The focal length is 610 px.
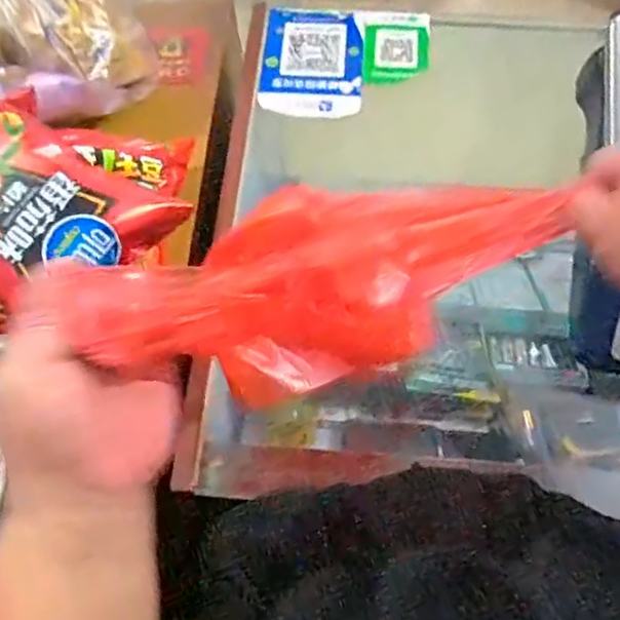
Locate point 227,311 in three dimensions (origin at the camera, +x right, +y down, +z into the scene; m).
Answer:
(-0.041, 0.001, 0.302)

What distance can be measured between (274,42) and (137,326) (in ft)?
1.863

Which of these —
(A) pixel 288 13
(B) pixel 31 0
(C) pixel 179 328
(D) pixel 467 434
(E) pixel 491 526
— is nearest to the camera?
(C) pixel 179 328

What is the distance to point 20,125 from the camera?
0.482 metres

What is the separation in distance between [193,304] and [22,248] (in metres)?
0.228

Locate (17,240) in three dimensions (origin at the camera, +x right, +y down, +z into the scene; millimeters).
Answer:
(-219, -52, 458)

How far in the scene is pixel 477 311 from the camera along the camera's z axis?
798mm

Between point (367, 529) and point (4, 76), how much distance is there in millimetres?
564

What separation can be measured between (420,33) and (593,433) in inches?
20.04

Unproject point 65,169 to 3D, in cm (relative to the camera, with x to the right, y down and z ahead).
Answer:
(-18.8, -10.8, 47.1)

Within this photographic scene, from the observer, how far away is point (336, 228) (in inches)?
11.95

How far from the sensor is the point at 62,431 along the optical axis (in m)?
0.282

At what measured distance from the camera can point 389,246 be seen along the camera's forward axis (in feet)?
0.992

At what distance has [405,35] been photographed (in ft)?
2.435

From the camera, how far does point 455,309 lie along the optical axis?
0.801m

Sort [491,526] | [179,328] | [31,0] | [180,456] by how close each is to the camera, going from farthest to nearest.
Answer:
[31,0] > [180,456] > [491,526] > [179,328]

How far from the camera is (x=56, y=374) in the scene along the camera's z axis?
28.0 cm

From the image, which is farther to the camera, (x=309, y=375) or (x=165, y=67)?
(x=165, y=67)

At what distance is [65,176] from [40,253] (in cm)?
6.2

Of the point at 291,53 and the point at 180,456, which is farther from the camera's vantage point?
the point at 291,53

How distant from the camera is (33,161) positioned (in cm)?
47.0

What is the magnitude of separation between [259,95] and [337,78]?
0.096m

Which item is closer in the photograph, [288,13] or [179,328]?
[179,328]
